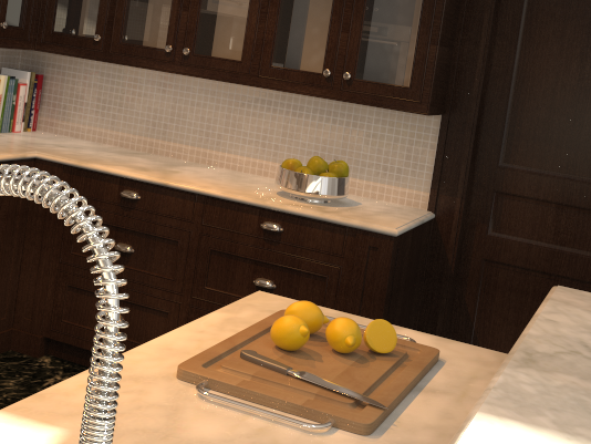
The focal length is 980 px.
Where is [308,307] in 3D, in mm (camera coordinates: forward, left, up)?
(2164, -27, -181)

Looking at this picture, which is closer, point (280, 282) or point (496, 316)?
point (280, 282)

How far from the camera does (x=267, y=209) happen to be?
3.99 m

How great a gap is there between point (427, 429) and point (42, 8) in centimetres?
346

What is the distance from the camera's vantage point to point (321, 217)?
3890 mm

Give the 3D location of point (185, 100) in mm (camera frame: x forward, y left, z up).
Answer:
(4742, 539, 593)

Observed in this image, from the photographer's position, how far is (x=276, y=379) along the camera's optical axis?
6.20ft

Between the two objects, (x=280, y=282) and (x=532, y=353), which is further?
(x=280, y=282)

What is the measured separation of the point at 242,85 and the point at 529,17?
1356 millimetres

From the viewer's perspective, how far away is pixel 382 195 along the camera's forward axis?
4438 millimetres

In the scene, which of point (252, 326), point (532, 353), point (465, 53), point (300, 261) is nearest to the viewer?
point (532, 353)

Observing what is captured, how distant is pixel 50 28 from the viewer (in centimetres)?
463

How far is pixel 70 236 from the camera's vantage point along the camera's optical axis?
435 centimetres

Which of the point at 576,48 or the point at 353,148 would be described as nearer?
the point at 576,48

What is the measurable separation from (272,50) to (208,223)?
806mm

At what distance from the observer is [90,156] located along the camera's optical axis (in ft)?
14.6

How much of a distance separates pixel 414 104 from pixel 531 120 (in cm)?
58

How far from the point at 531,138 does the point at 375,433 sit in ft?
9.01

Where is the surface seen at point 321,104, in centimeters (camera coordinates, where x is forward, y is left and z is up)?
(449, -12, 54)

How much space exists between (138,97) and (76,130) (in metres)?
0.40

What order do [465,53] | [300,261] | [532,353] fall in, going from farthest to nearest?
[465,53] → [300,261] → [532,353]

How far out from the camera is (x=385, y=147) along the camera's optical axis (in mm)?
4407

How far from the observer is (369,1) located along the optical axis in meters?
4.05
